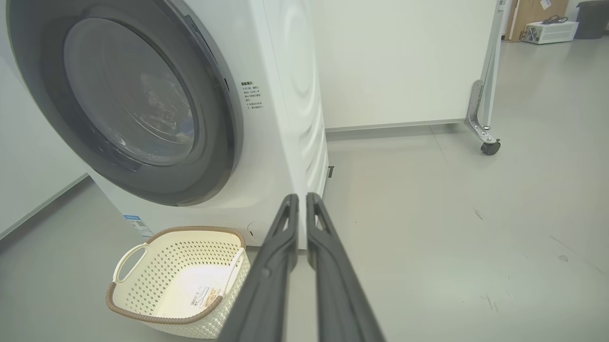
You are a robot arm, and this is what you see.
viewer distance to the surface at 82,247	871 mm
depth to the surface at 289,148	479 mm
direct distance the surface at 492,227–the surface at 82,247	1384 mm
the surface at 492,227 distance from lens	625 mm
the surface at 340,71 distance from viewpoint	963 mm
est. distance the surface at 61,200 to the surface at 289,148	1480 mm
Euclidean distance the surface at 340,71 to the surface at 154,129	719 mm
the surface at 154,129/the surface at 61,200 closer to camera	the surface at 154,129
